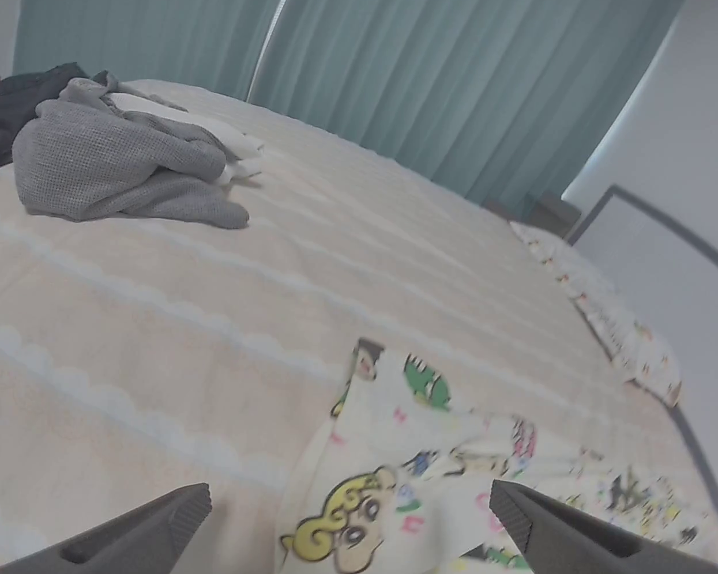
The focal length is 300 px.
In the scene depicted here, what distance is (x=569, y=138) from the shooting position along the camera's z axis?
4.489 feet

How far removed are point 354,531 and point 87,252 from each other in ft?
0.850

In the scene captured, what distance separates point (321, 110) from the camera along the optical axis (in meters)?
1.298

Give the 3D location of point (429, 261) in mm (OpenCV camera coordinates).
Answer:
(101, -37, 430)

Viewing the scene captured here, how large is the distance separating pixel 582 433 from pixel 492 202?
1.546m

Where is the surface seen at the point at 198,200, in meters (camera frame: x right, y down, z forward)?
(-0.154, -0.089, 0.268)

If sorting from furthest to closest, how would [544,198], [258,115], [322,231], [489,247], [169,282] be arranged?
[544,198]
[258,115]
[489,247]
[322,231]
[169,282]

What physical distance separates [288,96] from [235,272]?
4.459 ft

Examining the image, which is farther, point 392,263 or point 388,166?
point 388,166

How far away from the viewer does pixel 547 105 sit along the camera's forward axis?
1.279 meters

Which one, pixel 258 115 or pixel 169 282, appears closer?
pixel 169 282

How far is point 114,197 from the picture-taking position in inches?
8.50

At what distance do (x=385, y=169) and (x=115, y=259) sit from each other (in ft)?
2.803

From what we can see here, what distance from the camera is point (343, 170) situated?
657 mm

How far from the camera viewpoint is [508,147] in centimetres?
142.1

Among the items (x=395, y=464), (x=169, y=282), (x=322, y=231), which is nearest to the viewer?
(x=395, y=464)

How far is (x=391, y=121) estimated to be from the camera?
1.330 m

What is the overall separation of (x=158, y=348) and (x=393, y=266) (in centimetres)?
27.0

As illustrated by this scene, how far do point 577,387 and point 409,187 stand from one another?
66.7 cm

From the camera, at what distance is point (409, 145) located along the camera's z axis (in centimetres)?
139.3

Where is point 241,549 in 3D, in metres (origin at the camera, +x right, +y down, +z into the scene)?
(-0.050, 0.108, 0.089)

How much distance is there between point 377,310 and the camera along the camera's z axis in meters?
0.271

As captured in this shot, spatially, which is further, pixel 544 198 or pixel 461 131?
pixel 544 198
